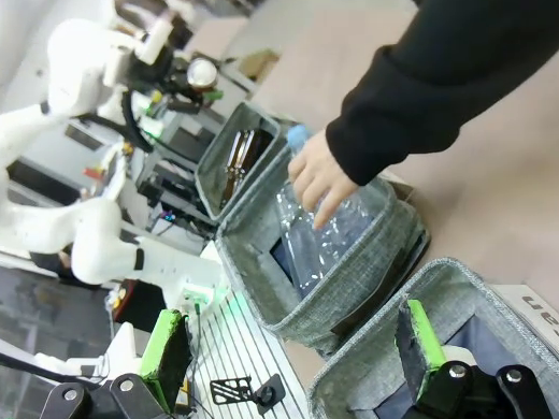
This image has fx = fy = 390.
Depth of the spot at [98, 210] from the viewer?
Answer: 88.5 centimetres
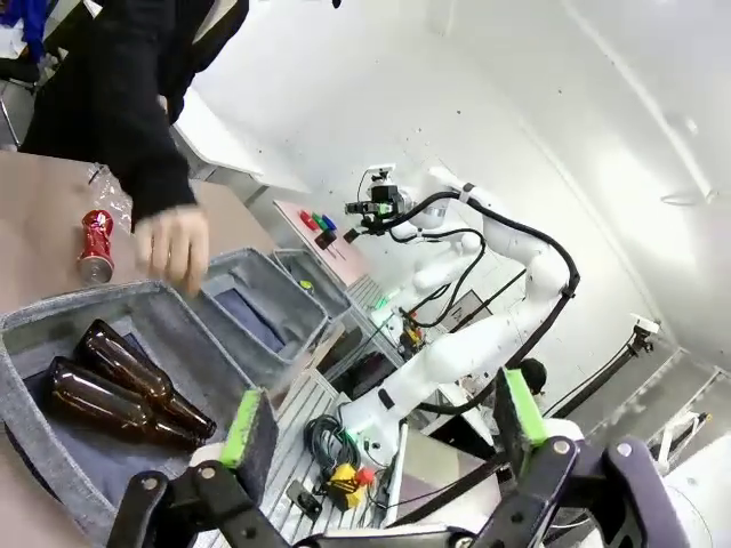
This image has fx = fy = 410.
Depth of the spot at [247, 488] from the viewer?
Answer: 10.5 centimetres
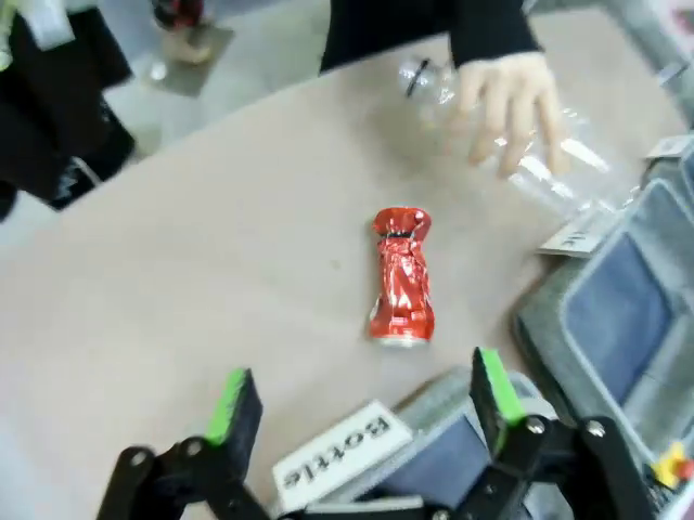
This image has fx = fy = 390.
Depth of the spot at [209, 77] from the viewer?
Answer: 136.4 centimetres
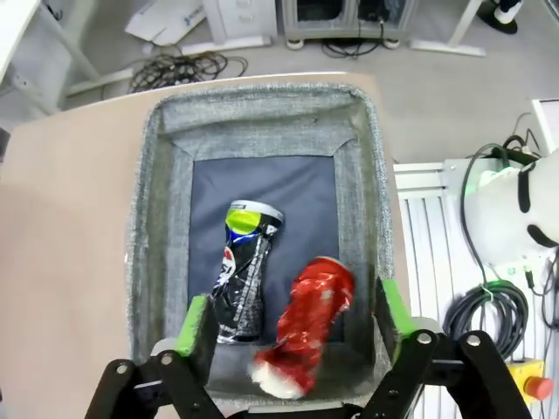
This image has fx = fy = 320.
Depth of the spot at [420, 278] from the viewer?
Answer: 45.1 centimetres
